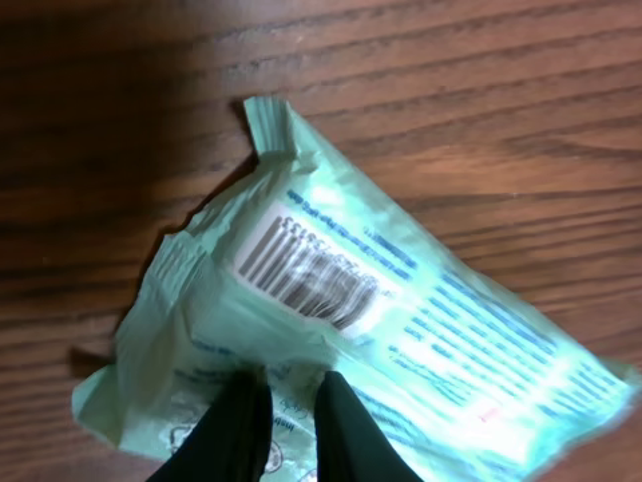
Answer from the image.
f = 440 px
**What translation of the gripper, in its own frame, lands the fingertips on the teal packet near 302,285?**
0.6 centimetres to the right / 2.5 centimetres up / 0.5 centimetres forward

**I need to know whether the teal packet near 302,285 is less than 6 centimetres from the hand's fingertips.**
Yes

